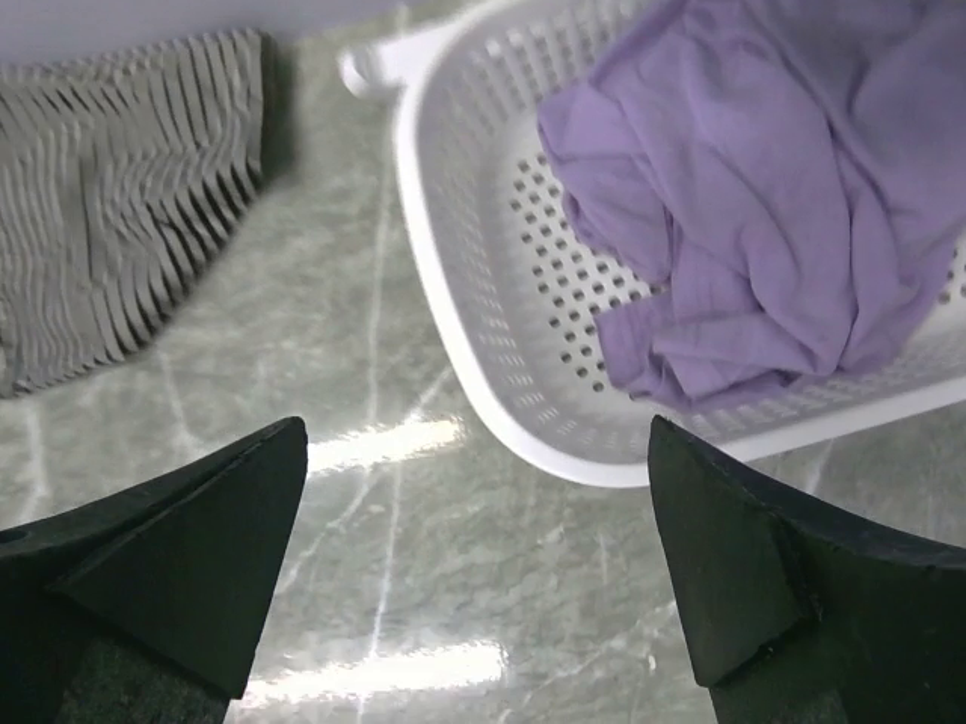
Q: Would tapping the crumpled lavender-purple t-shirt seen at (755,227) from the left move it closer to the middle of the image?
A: No.
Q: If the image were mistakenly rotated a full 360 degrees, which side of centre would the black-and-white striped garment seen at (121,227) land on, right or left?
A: Left.
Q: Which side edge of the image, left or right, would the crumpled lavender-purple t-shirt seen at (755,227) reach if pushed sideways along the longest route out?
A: Left.
